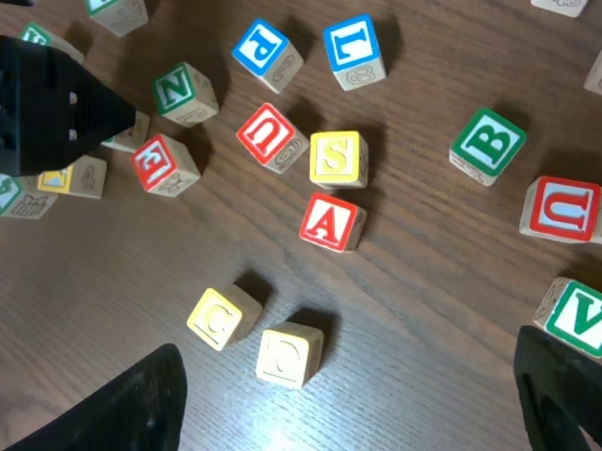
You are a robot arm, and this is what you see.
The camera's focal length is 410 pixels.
> Suppose the camera were aimed squarely at the yellow block @ [290, 350]. Which way, right or left, should it pan to center the green-lettered block @ [488, 143]?
a) left
b) right
b
> From the camera's angle, does the yellow block @ [290, 350] head right if it's pushed away from the green-lettered block @ [488, 143]?
a) no
b) yes
a
> Trimming the image from the bottom edge upward, which of the yellow block @ [290, 350] or the green-lettered block @ [488, 143] stays visible longer?
a) the yellow block
b) the green-lettered block
b
